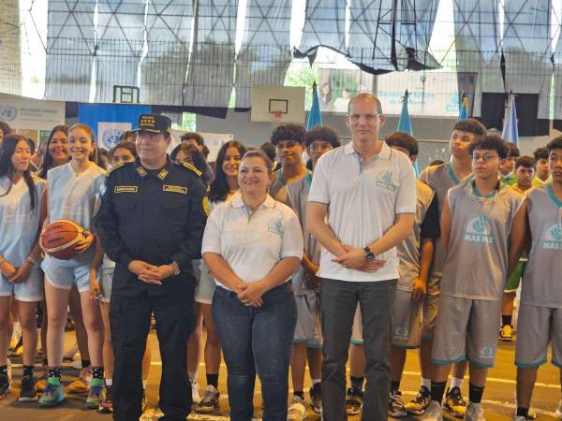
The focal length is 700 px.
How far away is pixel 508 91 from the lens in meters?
18.2

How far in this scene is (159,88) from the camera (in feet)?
62.8

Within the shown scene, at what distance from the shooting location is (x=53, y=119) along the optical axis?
592 inches

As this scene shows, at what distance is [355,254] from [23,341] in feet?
9.36

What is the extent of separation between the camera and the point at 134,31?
64.2ft

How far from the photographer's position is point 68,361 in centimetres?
631

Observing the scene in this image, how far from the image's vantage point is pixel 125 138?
21.6 feet

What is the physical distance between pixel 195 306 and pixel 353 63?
15.1 m

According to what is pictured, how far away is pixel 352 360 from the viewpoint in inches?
199

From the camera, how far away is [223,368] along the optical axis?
6211 mm

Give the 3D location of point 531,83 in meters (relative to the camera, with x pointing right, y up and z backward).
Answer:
(6.57, 3.33, -18.27)

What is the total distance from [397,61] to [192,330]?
51.5 feet

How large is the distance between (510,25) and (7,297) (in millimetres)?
16685

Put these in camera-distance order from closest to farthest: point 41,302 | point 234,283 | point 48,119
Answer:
point 234,283 < point 41,302 < point 48,119

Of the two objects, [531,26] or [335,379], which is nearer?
[335,379]

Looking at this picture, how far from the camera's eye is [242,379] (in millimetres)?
4008

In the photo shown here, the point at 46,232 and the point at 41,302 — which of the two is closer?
the point at 46,232

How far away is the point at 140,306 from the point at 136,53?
1630 cm

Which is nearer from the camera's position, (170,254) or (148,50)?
(170,254)

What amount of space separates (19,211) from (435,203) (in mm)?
3048

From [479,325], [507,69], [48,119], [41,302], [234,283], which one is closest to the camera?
[234,283]

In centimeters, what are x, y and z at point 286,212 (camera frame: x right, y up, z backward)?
(3, -1, -416)

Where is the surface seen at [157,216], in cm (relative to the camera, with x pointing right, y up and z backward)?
(-75, -4, -426)
